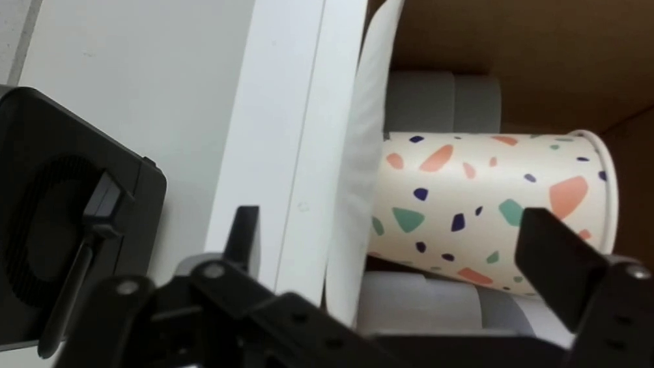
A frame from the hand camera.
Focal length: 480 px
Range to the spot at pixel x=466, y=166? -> approximately 208 mm
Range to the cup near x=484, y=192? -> approximately 203 mm
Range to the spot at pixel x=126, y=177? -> approximately 430 mm
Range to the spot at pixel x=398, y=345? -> approximately 92 mm
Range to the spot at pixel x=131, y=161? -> approximately 438 mm
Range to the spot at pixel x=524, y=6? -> approximately 303 mm
